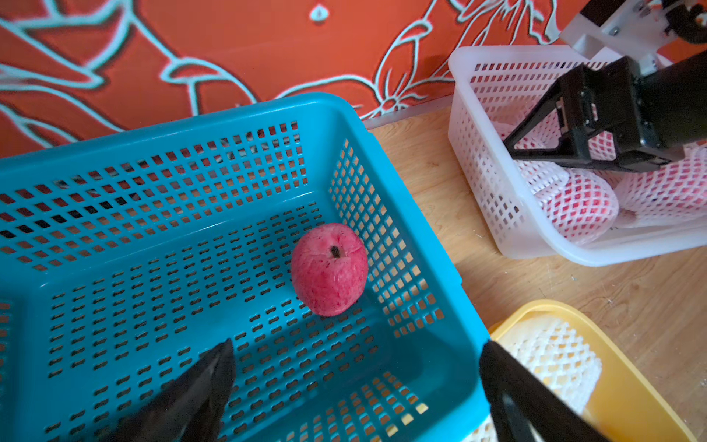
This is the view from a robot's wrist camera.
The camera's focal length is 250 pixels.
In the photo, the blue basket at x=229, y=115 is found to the left of the gripper.
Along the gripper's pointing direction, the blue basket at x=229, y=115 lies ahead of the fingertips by 16 cm.
